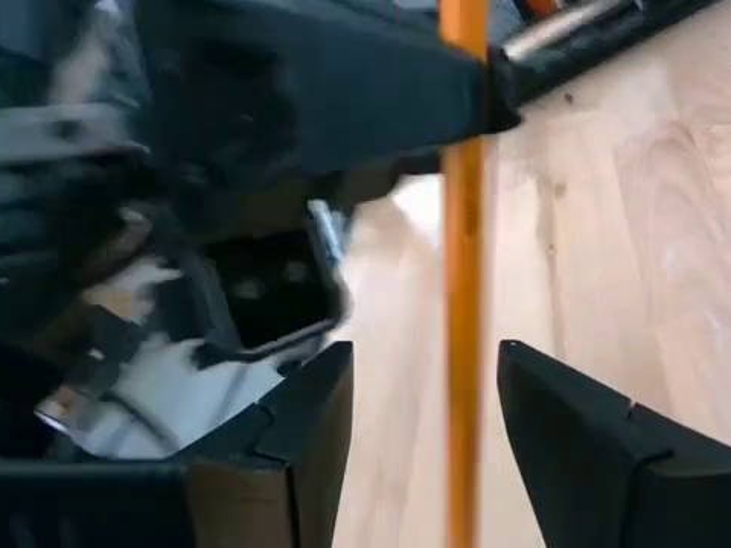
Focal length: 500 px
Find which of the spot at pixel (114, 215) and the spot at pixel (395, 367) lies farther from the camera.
As for the spot at pixel (114, 215) and the spot at pixel (395, 367), the farther away is the spot at pixel (395, 367).

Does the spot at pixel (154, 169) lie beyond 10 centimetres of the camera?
Yes.

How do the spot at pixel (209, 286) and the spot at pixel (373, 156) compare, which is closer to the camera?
Between the spot at pixel (209, 286) and the spot at pixel (373, 156), the one more in the foreground is the spot at pixel (373, 156).

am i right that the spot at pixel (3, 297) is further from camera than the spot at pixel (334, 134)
Yes.

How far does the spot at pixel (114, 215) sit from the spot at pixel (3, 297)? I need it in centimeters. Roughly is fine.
The Euclidean distance from the spot at pixel (3, 297) to the spot at pixel (114, 215) measures 3 centimetres.

